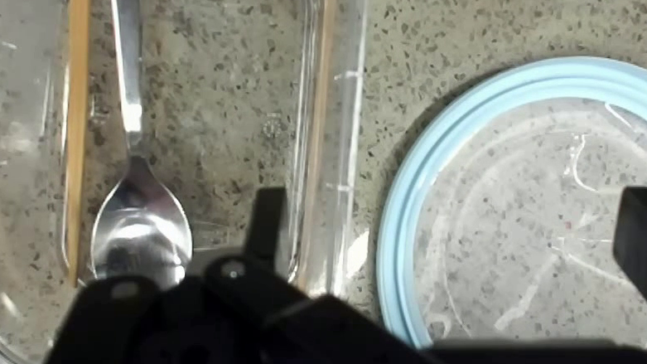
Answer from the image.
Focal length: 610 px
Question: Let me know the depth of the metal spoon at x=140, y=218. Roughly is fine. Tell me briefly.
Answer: Approximately 25 cm.

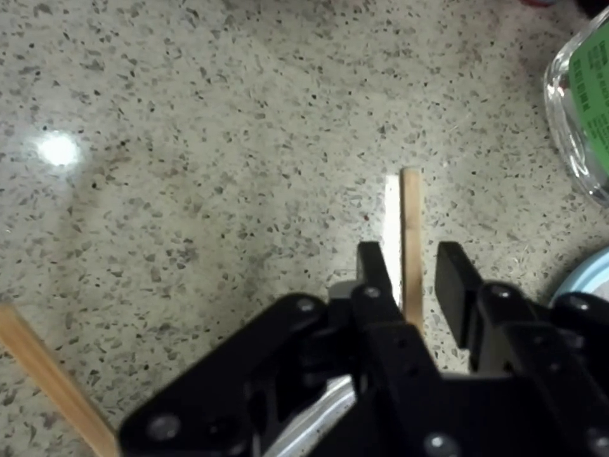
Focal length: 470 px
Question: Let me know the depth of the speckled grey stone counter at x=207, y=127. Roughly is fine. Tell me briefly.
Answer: Approximately 23 cm.

